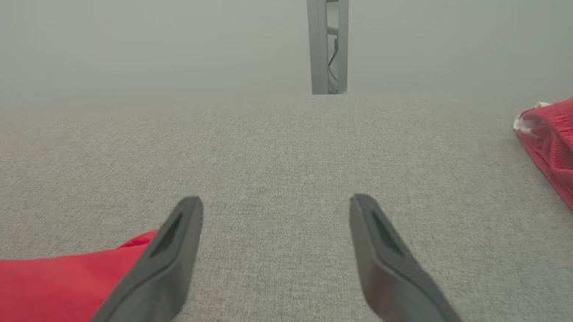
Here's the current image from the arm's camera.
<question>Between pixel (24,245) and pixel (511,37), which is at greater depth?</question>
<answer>pixel (511,37)</answer>
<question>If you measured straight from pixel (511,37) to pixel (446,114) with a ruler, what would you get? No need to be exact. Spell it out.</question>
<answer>thirty-nine centimetres</answer>
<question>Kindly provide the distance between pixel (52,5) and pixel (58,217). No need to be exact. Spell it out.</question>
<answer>sixty-two centimetres</answer>
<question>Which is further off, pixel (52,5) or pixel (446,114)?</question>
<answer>pixel (52,5)</answer>
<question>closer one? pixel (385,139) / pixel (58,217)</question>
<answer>pixel (58,217)</answer>
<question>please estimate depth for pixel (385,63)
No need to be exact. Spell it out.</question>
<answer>sixty-nine centimetres</answer>
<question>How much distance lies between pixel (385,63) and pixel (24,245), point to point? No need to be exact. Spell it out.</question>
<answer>sixty-three centimetres</answer>
